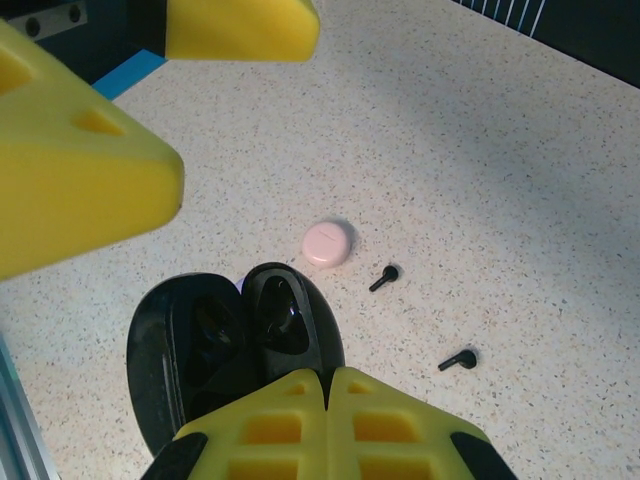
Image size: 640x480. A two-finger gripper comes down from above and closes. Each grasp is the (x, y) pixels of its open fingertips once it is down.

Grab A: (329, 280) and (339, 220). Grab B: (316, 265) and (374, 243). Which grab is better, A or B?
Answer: A

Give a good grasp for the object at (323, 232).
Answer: [[296, 260], [359, 236]]

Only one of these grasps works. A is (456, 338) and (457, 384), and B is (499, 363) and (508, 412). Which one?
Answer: A

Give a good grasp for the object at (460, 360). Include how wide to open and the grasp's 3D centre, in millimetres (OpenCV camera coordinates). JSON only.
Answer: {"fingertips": [[457, 336], [459, 386]], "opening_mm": 43, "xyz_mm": [119, 101, 338]}

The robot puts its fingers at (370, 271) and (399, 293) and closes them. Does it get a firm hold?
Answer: Yes

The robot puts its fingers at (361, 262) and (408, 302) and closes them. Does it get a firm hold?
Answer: Yes

